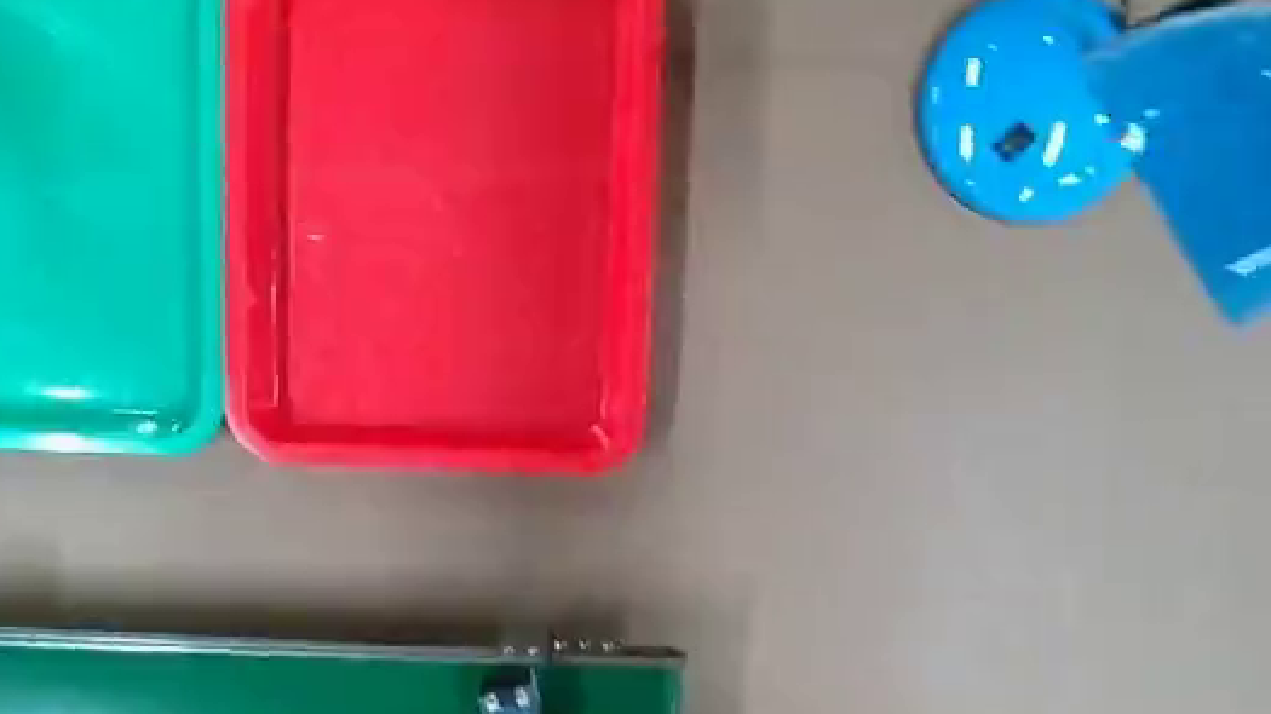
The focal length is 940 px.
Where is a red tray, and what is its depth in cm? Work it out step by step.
Pixel: (446, 71)
Opposite edges: (231, 192), (654, 192)
Apparent size = 654 - 231 = 423 px
Actual size ≈ 25.9 cm
Distance = focal length × actual size / apparent size = 940 × 25.9 / 423 = 57.6 cm
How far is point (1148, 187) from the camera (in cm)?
29.7
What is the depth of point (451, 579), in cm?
62.6
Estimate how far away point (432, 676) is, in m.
0.565
